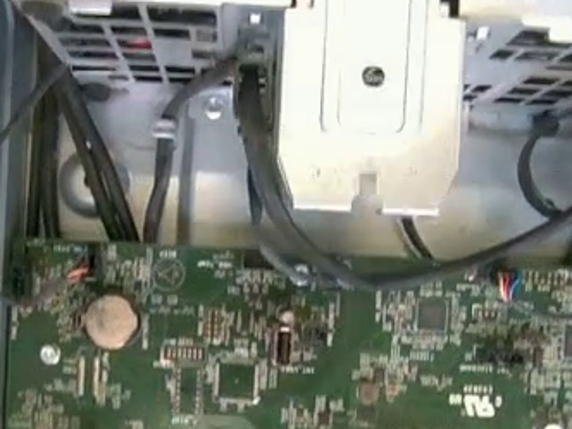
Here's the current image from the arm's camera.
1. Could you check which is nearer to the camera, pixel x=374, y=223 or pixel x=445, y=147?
pixel x=445, y=147
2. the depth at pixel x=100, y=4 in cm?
19.0 centimetres
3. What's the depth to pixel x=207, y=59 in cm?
23.9 centimetres
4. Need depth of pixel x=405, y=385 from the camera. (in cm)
26.4 centimetres
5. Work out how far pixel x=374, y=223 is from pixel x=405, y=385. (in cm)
6.5 centimetres
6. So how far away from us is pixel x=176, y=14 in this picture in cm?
19.8 centimetres
